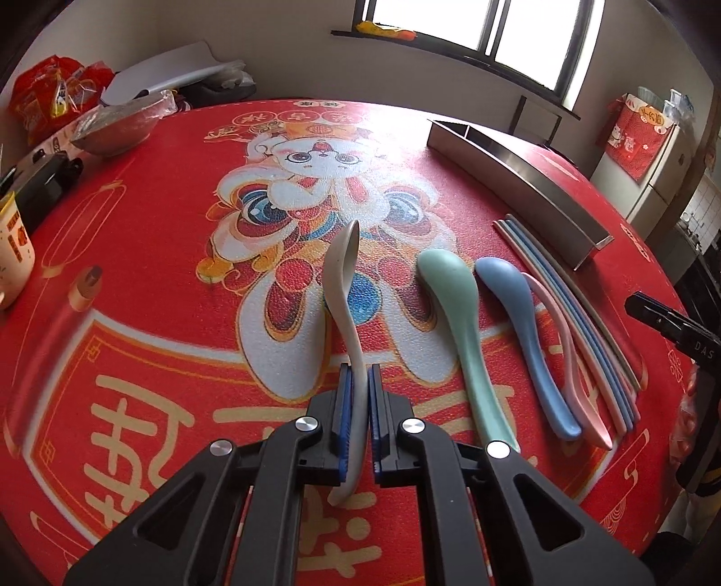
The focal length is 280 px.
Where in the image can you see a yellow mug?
[14, 244]

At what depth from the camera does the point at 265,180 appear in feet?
0.767

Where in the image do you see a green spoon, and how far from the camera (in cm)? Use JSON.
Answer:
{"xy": [455, 298], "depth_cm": 15.6}

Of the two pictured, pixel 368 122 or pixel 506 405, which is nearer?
pixel 506 405

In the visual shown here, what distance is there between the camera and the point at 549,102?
1022mm

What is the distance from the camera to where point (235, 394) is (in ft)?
0.392

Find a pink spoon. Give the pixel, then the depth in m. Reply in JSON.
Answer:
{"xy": [572, 361], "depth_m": 0.136}

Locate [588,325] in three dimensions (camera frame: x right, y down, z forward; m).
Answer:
(0.195, 0.021, 0.174)

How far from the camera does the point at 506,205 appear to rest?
278mm

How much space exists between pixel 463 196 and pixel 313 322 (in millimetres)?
218

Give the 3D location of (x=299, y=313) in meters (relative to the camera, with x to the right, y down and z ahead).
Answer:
(-0.033, 0.007, 0.153)

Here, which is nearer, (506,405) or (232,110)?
(506,405)

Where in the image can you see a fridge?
(665, 174)

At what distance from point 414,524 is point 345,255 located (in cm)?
13.7

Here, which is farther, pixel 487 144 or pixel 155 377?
pixel 487 144

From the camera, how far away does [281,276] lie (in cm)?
16.7

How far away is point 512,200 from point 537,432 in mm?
252

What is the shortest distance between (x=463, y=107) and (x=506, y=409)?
1.486m

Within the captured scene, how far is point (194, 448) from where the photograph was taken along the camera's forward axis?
99 millimetres

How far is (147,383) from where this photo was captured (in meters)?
0.111

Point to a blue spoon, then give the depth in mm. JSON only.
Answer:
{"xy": [518, 307], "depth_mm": 161}

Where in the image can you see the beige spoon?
(345, 280)

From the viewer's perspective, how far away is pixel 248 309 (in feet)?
0.491
